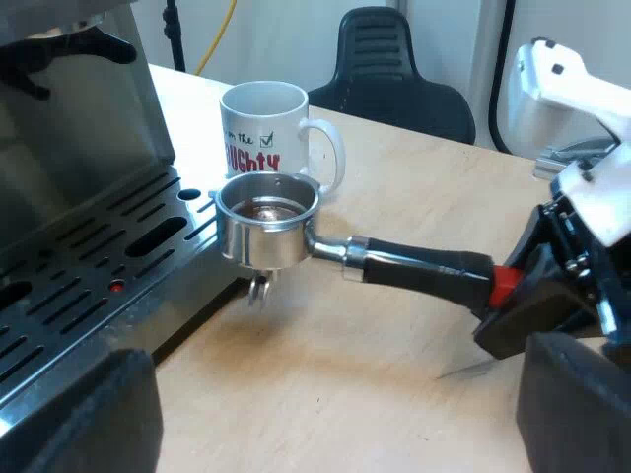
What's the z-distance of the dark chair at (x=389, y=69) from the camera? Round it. ~121 cm
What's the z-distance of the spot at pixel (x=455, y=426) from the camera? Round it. ~38 cm
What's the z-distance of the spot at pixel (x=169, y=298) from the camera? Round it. ~39 cm
